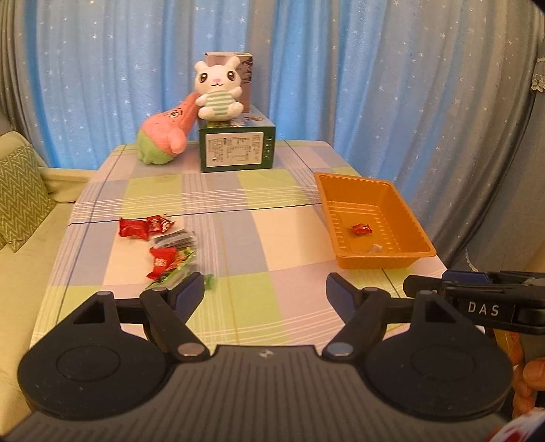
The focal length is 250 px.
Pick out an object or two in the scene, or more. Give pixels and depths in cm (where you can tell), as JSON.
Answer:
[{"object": "green box", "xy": [237, 150], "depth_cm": 66.2}, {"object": "clear-wrapped sweet", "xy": [375, 247]}, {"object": "white rabbit plush", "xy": [218, 90], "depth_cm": 59.5}, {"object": "green cushion", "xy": [19, 190]}, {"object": "pink plush", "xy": [165, 134], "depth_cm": 63.9}, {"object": "orange tray", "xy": [405, 211], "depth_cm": 51.4}]

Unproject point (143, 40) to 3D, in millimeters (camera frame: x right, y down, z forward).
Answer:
(-465, -660, 714)

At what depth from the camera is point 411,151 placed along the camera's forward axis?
3.352 ft

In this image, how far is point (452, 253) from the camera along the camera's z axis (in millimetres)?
1246

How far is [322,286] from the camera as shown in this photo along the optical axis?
416mm

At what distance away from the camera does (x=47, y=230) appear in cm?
85.4

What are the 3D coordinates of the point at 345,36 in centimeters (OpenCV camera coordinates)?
(29.4, -65.8, 73.6)

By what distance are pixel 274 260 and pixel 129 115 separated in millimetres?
908

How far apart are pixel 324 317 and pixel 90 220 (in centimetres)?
51.9

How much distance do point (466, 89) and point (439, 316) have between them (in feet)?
4.054

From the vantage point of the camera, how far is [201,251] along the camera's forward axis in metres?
0.456

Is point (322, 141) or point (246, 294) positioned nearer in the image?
point (246, 294)

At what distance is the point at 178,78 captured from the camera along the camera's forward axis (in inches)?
34.29

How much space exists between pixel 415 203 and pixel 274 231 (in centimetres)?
102.6

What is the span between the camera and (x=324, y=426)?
35 mm

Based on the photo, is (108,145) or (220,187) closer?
(220,187)

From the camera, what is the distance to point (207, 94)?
60.1cm

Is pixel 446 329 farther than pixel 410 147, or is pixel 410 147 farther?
pixel 410 147
